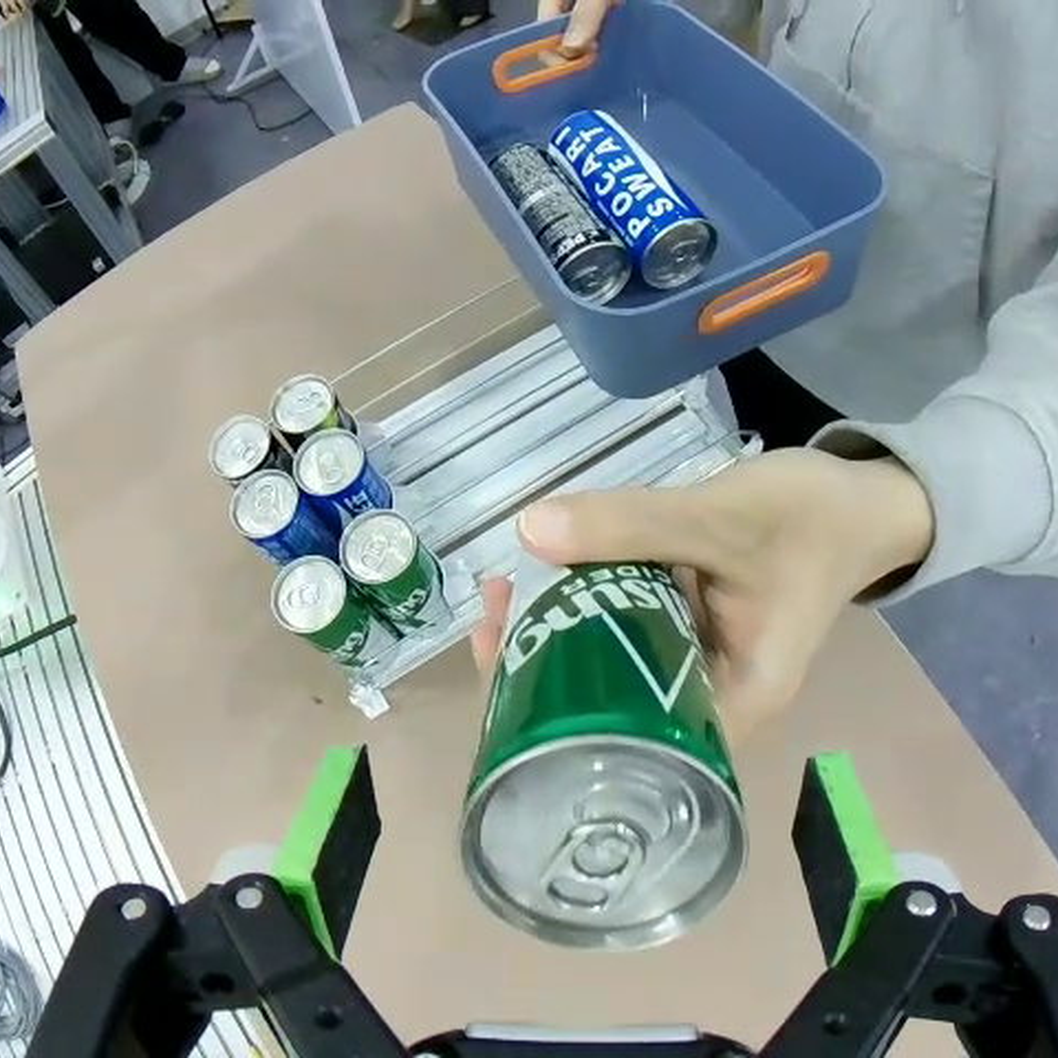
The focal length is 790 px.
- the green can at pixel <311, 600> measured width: 4cm
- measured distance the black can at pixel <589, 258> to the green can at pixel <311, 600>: 27cm
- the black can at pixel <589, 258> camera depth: 42cm
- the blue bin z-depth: 46cm
